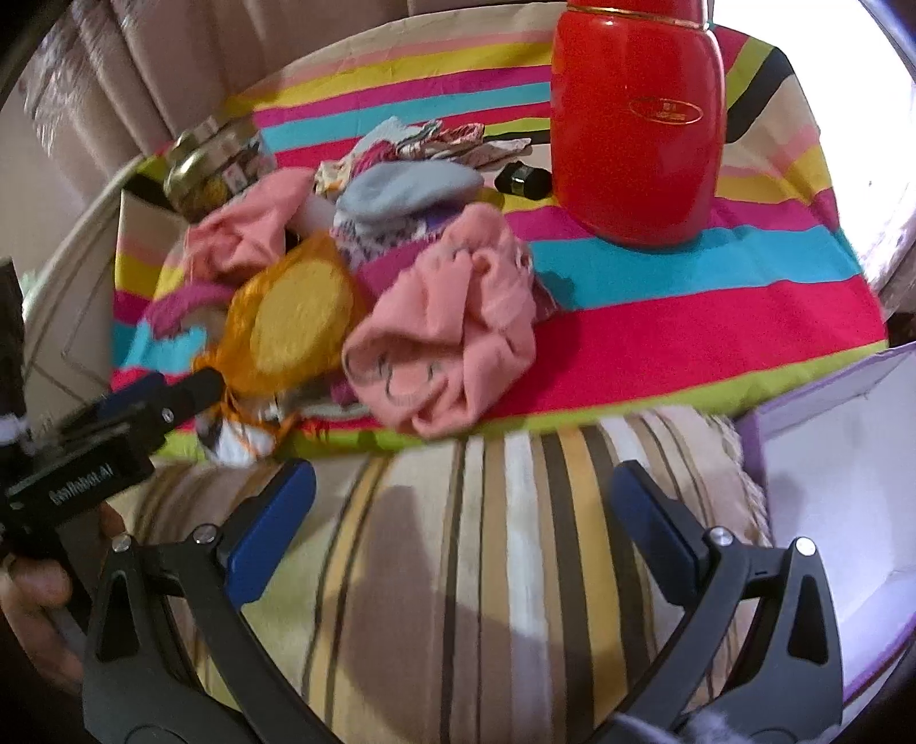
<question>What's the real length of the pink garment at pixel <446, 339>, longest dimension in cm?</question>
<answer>11.9 cm</answer>
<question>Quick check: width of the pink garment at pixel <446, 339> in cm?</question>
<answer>7.6 cm</answer>
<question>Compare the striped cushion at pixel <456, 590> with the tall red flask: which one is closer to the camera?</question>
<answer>The striped cushion</answer>
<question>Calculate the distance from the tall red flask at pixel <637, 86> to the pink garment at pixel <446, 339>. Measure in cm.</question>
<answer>17.6 cm</answer>
